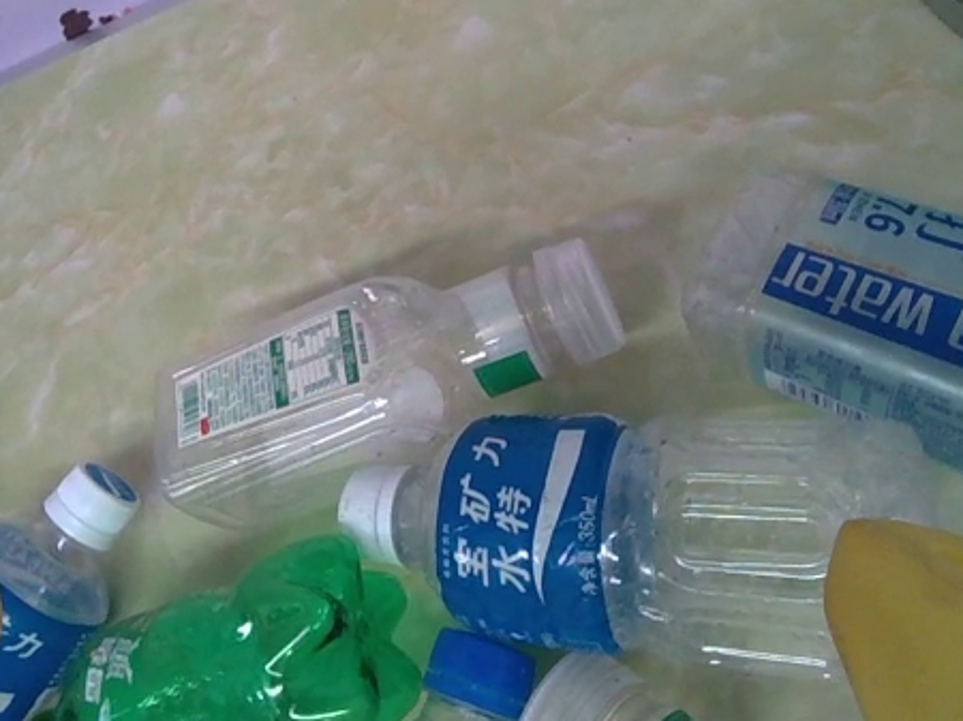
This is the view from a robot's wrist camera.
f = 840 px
<question>Suppose the image is rotated so its left edge becomes the top edge. Would the blue-labelled bottle at [41, 555] be below or above the green bottle at [281, 664]? Answer in JSON.</question>
<answer>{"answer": "above"}</answer>
<question>For a viewer looking at a mirror reflection of this photo, which item sits on the right-hand side, the green bottle at [281, 664] or the blue-labelled bottle at [41, 555]? Answer in JSON.</question>
<answer>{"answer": "the blue-labelled bottle"}</answer>
<question>For a loop over y counting up from 0 in top-left-origin pixel coordinates, which is reached first, the white-labelled bottle at [375, 369] or the blue-labelled bottle at [41, 555]? Answer in JSON.</question>
<answer>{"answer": "the white-labelled bottle"}</answer>
